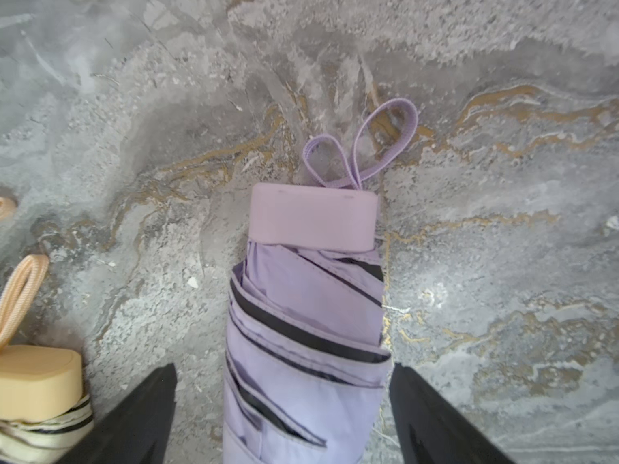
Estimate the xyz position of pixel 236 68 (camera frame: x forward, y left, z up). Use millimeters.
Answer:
(126, 35, 73)

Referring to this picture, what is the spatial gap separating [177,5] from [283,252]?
12.0 cm

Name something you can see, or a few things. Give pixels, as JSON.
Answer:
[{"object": "purple folded umbrella", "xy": [304, 323]}]

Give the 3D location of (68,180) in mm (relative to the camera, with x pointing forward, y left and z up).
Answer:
(135, 130, 26)

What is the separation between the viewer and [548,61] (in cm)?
12.5

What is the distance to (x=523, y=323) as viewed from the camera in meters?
0.145

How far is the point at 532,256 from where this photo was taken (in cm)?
13.9

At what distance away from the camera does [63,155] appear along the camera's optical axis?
0.133 metres

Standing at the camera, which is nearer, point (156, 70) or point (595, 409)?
point (156, 70)

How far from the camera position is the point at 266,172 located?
0.133 metres

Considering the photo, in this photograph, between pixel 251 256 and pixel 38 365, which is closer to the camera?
pixel 251 256

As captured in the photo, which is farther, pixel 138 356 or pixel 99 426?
pixel 138 356

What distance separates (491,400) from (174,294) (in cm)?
17.6

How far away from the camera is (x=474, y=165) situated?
133 millimetres

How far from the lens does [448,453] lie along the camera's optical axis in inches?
2.66

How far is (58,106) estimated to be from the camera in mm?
128

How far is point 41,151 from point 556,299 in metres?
0.271

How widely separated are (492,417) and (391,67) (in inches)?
6.80
